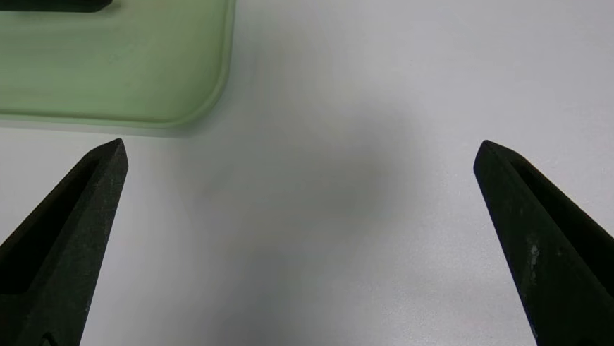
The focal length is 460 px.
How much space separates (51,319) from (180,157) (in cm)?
18.0

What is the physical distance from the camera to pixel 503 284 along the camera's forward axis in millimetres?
223

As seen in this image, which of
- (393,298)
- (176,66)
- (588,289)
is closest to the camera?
(588,289)

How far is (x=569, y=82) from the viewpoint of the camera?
0.227 meters

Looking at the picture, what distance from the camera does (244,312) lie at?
0.773 feet

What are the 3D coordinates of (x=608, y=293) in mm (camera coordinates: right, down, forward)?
(49, 20, 79)

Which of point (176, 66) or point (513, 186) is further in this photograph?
point (176, 66)

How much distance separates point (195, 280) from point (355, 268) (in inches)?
3.33

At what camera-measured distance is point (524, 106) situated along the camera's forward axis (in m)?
0.229

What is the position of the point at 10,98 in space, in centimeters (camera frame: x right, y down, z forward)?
(-18.1, -4.6, 26.1)

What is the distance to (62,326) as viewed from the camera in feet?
0.251

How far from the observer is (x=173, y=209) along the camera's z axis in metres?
0.245

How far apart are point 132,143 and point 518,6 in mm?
211

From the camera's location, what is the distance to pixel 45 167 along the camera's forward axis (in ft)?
0.841

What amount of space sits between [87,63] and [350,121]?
15.7 centimetres

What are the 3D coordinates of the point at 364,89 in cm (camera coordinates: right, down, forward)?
(2.8, -4.3, 23.8)

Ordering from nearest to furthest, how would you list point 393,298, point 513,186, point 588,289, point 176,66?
1. point 588,289
2. point 513,186
3. point 393,298
4. point 176,66

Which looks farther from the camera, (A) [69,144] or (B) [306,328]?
(A) [69,144]

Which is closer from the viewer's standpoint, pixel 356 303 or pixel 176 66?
pixel 356 303

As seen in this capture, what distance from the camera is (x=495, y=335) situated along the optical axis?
222mm

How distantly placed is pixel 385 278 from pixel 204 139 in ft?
0.390

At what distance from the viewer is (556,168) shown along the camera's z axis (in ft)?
0.738
